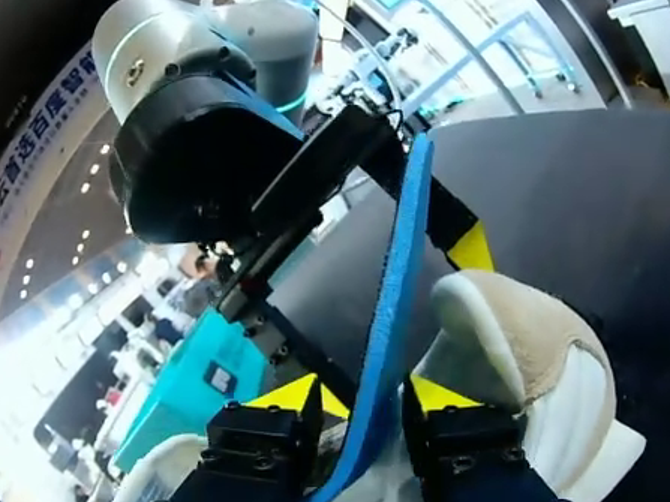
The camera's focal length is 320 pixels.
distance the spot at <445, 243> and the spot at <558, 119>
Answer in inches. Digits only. 14.7
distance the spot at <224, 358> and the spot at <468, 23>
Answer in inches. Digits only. 156.7
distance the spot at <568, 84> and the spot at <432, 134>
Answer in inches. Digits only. 84.0
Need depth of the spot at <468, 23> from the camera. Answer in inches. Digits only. 107.5
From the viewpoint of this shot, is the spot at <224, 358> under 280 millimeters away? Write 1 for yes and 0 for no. 0
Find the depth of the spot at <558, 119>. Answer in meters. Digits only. 0.328
